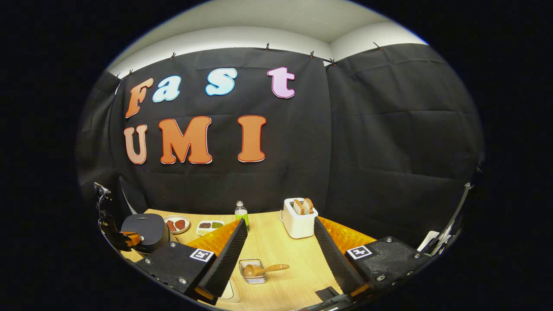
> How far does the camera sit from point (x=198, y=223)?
about 24.3 inches
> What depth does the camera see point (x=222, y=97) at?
about 27.8 inches
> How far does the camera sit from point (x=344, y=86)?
about 30.6 inches
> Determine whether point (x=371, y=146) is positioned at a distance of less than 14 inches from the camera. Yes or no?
no
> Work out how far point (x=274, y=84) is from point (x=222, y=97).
about 13.4 inches
